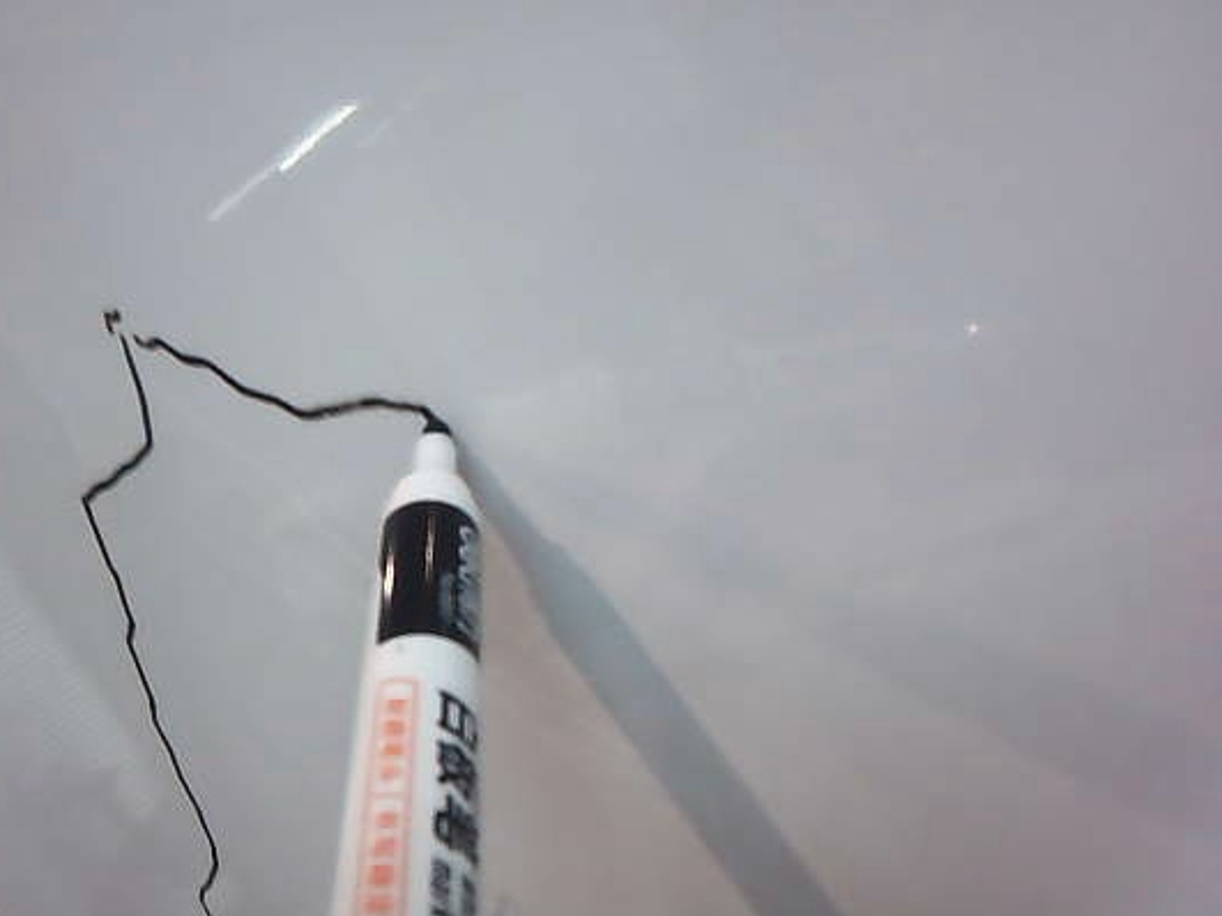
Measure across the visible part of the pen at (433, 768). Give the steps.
Real size ≈ 1.4 cm
Edges: (351, 765), (479, 771)
Apparent size = √((479 − 351)² + (771 − 765)²) = 128 px
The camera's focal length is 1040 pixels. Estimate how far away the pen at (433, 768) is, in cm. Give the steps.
Depth = focal length × real size ÷ apparent size = 1040 × 1.4 ÷ 128 = 11.4 cm
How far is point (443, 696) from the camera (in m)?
0.117
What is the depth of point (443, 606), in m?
0.128
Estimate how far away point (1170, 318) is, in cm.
11.6
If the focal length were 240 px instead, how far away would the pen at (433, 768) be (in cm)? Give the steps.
Depth = focal length × real size ÷ apparent size = 240 × 1.4 ÷ 128 = 2.6 cm
